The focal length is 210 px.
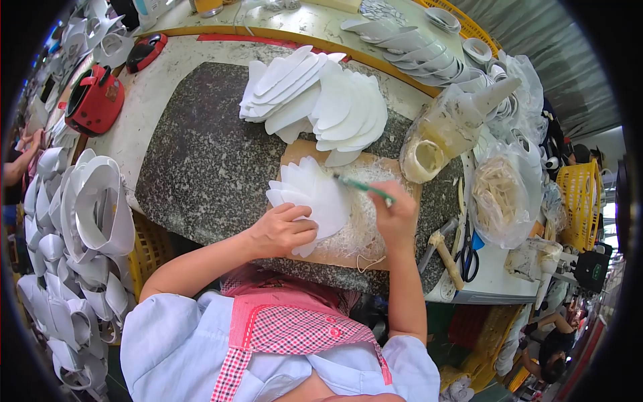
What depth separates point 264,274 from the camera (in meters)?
0.42

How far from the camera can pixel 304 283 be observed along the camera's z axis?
0.42 m

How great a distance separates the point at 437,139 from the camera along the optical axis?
333mm

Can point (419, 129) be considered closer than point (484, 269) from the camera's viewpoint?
Yes

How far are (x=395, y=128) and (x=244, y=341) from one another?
17.67 inches

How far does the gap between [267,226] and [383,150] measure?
0.27 m

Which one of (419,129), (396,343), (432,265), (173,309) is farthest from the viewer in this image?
(432,265)

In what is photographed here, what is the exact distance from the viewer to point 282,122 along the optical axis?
32.2cm

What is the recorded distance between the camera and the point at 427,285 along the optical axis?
15.48 inches

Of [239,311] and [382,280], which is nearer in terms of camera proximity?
[239,311]

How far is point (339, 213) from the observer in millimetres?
361

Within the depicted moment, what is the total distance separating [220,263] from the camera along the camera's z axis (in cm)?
28.3

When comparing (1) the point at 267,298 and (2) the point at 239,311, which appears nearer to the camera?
(2) the point at 239,311

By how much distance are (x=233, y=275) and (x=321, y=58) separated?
0.49 meters

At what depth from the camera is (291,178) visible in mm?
348

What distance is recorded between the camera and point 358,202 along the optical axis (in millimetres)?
369

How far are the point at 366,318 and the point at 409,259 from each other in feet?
1.88

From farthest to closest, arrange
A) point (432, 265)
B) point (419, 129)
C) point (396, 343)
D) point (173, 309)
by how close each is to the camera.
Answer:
point (432, 265)
point (419, 129)
point (396, 343)
point (173, 309)

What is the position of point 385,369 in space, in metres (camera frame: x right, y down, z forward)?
(0.086, 0.210, 0.193)

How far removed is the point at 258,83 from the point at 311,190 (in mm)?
219

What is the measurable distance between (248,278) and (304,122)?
339 mm

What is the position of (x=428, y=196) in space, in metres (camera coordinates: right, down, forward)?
(0.239, -0.021, 0.398)

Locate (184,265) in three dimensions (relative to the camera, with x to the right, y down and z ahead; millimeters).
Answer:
(-205, 91, 259)
